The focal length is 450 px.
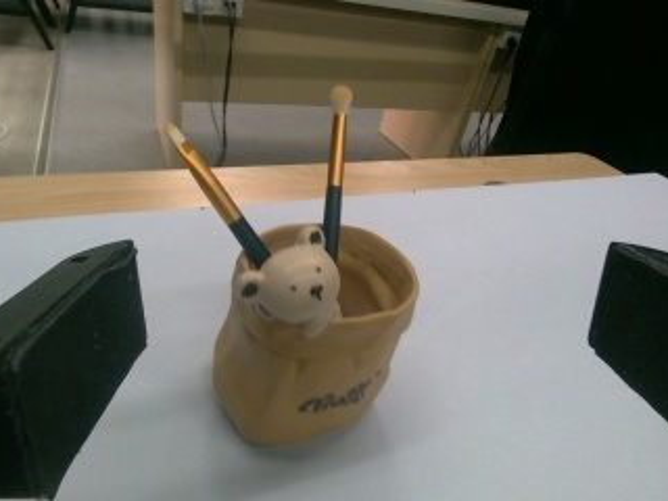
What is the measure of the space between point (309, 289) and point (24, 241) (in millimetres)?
231

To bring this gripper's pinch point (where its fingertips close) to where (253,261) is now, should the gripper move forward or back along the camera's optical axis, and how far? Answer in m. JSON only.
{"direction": "forward", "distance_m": 0.069}

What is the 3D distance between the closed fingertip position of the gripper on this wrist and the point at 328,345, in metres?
0.067

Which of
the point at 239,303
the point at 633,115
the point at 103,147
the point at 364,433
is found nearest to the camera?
the point at 239,303

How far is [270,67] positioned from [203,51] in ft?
0.740

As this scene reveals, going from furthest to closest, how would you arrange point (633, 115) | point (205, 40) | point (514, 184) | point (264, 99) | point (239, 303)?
point (264, 99), point (205, 40), point (633, 115), point (514, 184), point (239, 303)

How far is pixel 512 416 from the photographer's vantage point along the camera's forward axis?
244 millimetres

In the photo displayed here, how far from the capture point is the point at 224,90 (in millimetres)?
1434

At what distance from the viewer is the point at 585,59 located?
131.3 centimetres

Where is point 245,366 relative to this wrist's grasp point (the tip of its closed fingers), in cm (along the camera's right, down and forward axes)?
(-4.2, 4.5, 7.2)

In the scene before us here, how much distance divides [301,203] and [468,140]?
70.95 inches

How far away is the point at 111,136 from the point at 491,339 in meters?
2.002

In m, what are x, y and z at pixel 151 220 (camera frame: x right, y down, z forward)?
(-0.132, -0.022, 0.323)

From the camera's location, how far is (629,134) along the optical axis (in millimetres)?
1244

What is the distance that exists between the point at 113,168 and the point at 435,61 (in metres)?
1.299

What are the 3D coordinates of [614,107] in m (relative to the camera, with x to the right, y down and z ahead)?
(0.773, -0.394, 1.267)

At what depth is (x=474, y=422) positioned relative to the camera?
9.34 inches

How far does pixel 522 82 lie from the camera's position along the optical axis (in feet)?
4.828

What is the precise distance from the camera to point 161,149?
1897 mm

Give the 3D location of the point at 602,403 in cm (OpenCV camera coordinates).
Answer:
(15.4, 8.8, 26.4)

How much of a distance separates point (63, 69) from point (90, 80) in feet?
0.693

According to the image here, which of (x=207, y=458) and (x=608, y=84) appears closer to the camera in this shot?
(x=207, y=458)

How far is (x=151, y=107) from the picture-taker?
7.306 ft

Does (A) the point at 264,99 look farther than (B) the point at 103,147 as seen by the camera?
No

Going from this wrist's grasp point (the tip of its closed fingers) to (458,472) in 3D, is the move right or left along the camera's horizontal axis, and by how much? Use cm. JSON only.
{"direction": "right", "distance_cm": 5.2}

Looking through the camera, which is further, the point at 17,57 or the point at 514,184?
the point at 17,57

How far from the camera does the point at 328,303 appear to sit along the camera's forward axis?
0.154 meters
